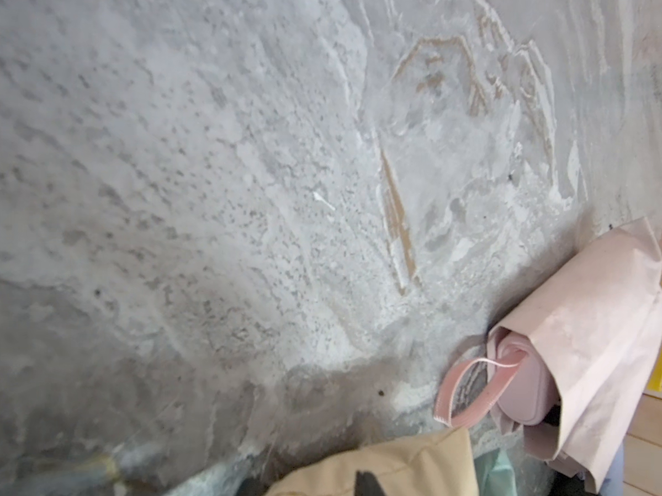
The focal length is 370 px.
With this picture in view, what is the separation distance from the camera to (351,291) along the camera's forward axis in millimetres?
126

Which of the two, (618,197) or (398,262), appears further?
(618,197)

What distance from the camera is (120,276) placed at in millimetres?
76

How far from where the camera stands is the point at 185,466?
0.090 metres

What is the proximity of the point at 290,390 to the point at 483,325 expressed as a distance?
0.412ft

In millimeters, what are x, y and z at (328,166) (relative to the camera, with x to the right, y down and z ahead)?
(-1, -22, 113)

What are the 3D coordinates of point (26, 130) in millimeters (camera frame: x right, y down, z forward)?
(-54, -19, 64)

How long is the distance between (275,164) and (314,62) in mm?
29

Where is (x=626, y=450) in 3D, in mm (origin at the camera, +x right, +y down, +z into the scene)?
(464, 301, 591)

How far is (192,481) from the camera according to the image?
92 millimetres

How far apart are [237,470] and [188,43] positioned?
0.103 metres

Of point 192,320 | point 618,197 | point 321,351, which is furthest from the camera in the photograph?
point 618,197

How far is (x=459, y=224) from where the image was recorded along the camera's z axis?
168mm

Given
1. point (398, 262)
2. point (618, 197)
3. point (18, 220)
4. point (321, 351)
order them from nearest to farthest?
point (18, 220)
point (321, 351)
point (398, 262)
point (618, 197)

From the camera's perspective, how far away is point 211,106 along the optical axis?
0.087 meters

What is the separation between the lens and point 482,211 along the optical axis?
180 millimetres

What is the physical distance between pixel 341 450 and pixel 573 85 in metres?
0.236

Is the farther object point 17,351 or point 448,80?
point 448,80

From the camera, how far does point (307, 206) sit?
0.109m

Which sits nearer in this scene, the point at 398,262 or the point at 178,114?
the point at 178,114

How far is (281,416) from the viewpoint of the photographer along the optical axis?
0.362 feet

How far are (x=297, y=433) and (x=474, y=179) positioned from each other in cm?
12.6

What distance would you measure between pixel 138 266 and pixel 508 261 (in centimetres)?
18.9
